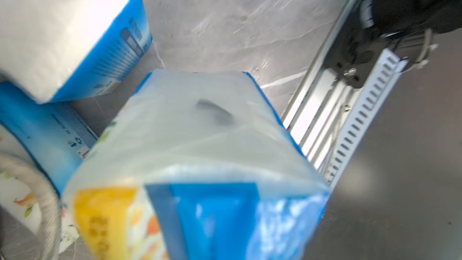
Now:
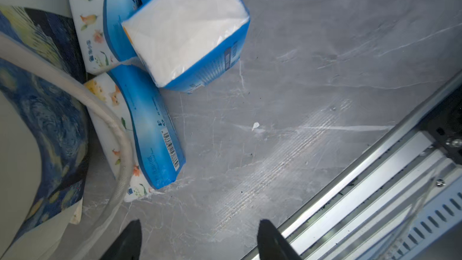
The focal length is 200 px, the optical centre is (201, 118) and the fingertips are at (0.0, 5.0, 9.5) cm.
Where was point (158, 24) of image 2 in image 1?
[8, 16]
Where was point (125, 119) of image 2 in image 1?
[20, 154]
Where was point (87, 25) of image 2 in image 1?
out of view
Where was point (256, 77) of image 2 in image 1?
[177, 56]
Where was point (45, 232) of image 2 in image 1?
out of view
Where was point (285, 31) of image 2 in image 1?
[193, 0]
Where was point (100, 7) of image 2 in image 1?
out of view
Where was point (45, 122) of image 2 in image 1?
out of view
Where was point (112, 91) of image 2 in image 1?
out of view
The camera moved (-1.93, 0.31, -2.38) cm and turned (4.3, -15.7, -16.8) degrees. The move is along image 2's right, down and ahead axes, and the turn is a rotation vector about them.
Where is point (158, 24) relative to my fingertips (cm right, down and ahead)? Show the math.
Match in image 1: (8, 16)
Lens distortion: small
Corrected for the turn = (8, 16) rotated by (-4.3, 15.7, 16.8) degrees = (124, 15)
Shift in x = 124 - 158 = -34 px
Pixels from centre = 124 - 201 = -77 px
Depth = (focal length * move right - pixels from centre * move ahead) / shift = (200 * (-1.93) - (-77) * (-2.38)) / (-34) = (-386 - 183.26) / (-34) = -569.26 / (-34) = 16.7 cm
Right of the camera: about -3.7 cm
Down from the camera: about -7.4 cm
Offset = (right, down, depth) - fingertips = (-3.7, -7.4, 16.7) - (0.0, 5.0, 9.5) = (-3.7, -12.4, 7.2) cm
Is that point where the fingertips would close? no
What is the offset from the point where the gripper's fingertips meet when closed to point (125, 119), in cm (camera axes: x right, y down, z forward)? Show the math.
Match in image 1: (20, 154)
Lens distortion: small
Corrected for the turn = (20, 154) rotated by (-4.3, 15.7, 16.8) degrees = (96, 124)
Shift in x = 96 - 125 = -29 px
Pixels from centre = 96 - 201 = -105 px
Depth = (focal length * move right - pixels from centre * move ahead) / shift = (200 * (-1.93) - (-105) * (-2.38)) / (-29) = (-386 - 249.9) / (-29) = -635.9 / (-29) = 21.9 cm
Right of the camera = (x - centre x) * depth / focal length = (125 - 201) * 21.9 / 200 = -8.3 cm
Down from the camera = (y - centre y) * depth / focal length = (119 - 118) * 21.9 / 200 = 0.1 cm
Offset = (right, down, depth) - fingertips = (-8.3, 0.1, 21.9) - (0.0, 5.0, 9.5) = (-8.3, -4.9, 12.4) cm
Is that point where the fingertips would close? no
